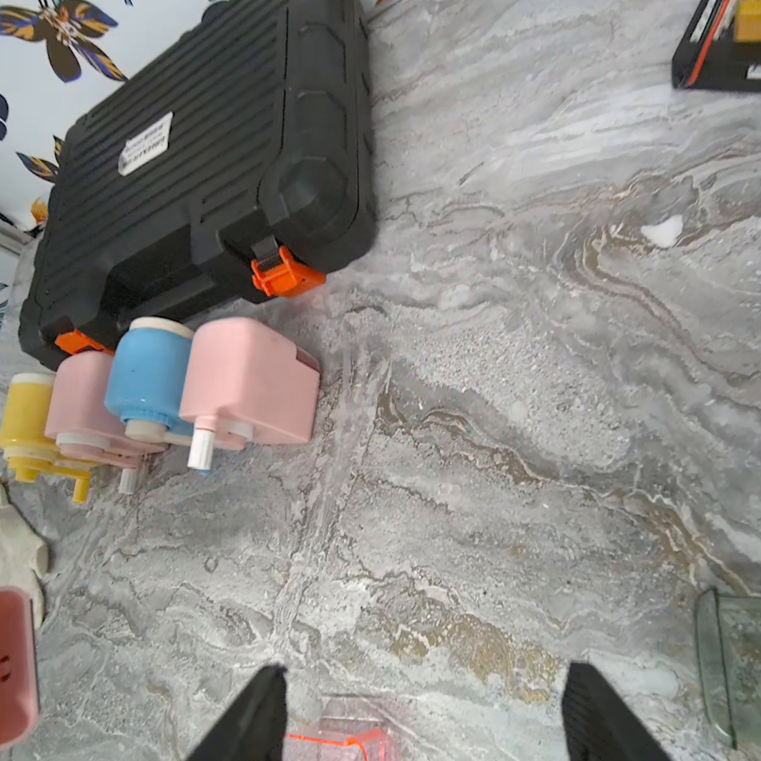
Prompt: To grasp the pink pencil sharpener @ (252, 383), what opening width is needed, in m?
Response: 0.085 m, roughly.

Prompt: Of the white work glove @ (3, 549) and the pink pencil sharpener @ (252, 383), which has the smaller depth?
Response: The pink pencil sharpener is in front.

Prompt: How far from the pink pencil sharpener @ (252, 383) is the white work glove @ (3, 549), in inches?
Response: 15.7 in

